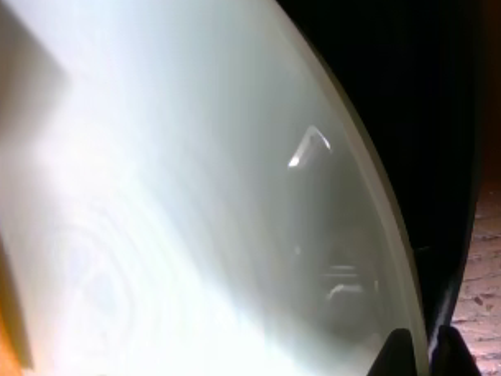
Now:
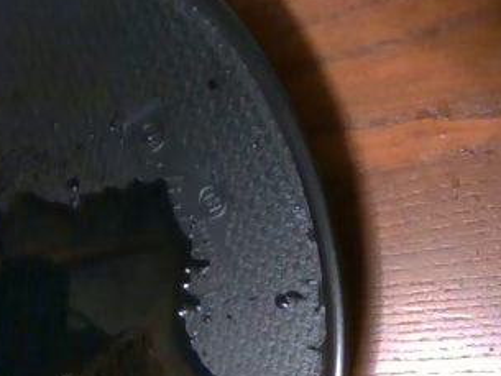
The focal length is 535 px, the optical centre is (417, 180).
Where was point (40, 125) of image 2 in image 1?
out of view
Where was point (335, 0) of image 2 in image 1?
out of view
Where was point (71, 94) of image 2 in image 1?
out of view
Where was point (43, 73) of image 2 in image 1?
out of view
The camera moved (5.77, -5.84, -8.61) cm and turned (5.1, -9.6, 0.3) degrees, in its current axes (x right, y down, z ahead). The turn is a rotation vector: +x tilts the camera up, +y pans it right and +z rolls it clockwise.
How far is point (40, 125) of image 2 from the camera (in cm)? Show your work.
Same point in image 1: out of view, so can't triangulate
Depth ~ 25.2 cm
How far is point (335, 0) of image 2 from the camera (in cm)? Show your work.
Same point in image 1: out of view, so can't triangulate
Depth ~ 21.2 cm
